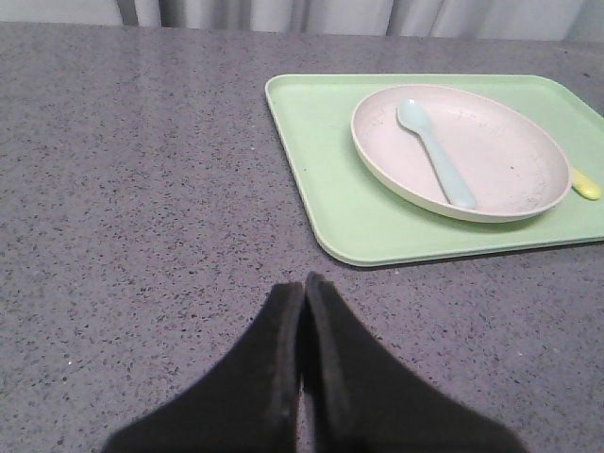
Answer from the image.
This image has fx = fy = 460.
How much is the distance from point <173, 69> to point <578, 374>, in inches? 18.0 inches
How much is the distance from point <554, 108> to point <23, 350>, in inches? 22.7 inches
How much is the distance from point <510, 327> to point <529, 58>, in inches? 19.1 inches
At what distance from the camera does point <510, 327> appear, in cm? 31.4 centimetres
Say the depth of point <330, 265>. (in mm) 333 millimetres
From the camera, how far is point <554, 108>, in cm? 55.4 centimetres
